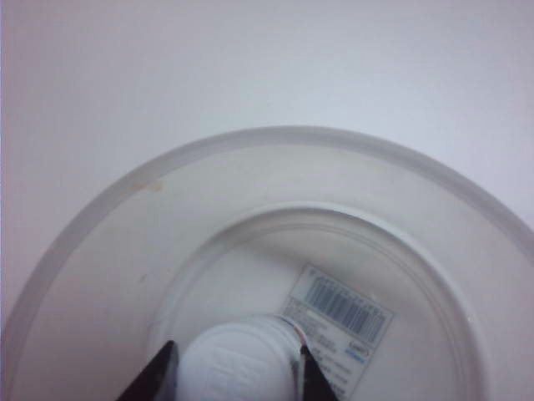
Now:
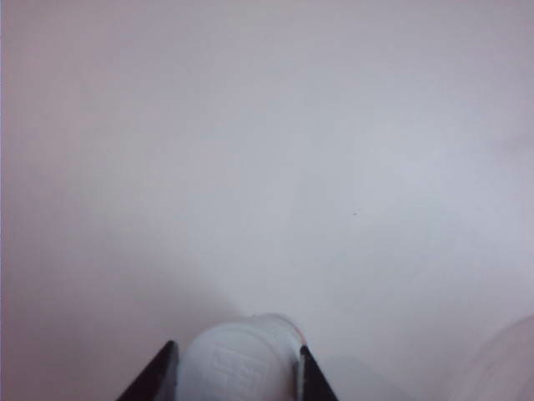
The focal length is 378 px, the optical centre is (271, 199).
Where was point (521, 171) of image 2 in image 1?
[91, 96]
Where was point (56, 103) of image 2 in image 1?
out of view
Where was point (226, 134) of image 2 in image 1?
out of view
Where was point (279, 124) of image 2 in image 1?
out of view
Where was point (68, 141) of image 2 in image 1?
out of view
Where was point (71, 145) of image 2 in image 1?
out of view
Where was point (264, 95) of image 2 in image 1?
out of view
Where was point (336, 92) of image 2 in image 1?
out of view
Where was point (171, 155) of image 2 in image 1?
out of view
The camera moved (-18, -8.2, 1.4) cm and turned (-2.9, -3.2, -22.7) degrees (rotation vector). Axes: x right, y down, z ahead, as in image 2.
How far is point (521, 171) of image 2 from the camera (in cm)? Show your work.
Match in image 1: (91, 96)
Lens distortion: small
With the camera's turn undone = (91, 96) rotated by (2.9, 3.2, 22.7) degrees = (169, 20)
Parallax in x = 169 − 521 = -352 px
Pixels from centre = 169 − 271 = -102 px
Depth = (focal length × move right − pixels from centre × move ahead) ÷ parallax = (378 × (-18) − (-102) × 1.4) ÷ (-352) = (-6804 − (-142.8)) ÷ (-352) = -6661.2 ÷ (-352) = 18.9 cm
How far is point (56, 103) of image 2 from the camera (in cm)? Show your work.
Match in image 1: out of view, so can't triangulate
Depth by eye ≈ 24.9 cm
